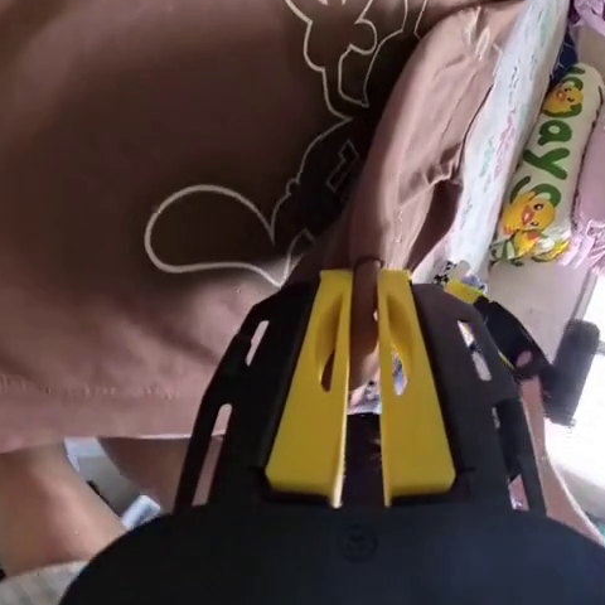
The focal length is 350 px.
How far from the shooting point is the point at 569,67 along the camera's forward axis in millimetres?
1253

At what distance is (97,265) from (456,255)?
0.920m

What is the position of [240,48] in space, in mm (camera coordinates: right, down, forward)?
(-42, -143, 171)

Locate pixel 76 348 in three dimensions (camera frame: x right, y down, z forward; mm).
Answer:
(-126, 27, 178)

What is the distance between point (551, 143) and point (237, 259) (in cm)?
162.9

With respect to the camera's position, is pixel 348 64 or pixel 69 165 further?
pixel 348 64

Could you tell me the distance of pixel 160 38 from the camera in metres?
0.137

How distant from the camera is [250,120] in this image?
0.205m

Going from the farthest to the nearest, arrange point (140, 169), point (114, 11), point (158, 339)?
point (158, 339) → point (140, 169) → point (114, 11)

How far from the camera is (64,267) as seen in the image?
156mm

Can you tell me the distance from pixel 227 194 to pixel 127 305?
0.092 metres

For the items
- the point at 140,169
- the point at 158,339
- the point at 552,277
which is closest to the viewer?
the point at 140,169

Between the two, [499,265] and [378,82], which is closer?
[378,82]

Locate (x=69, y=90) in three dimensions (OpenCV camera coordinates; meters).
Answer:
(-0.105, -0.086, 0.119)

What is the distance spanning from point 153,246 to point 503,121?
0.972 m

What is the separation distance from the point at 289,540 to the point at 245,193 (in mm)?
215

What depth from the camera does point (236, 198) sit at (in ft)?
0.747

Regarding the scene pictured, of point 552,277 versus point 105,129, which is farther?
point 552,277

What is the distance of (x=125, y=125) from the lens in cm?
14.9

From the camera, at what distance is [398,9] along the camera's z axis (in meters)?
0.247

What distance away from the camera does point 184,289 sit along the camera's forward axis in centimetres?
22.7

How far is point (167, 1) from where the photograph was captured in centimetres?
12.7

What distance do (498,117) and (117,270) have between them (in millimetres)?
903
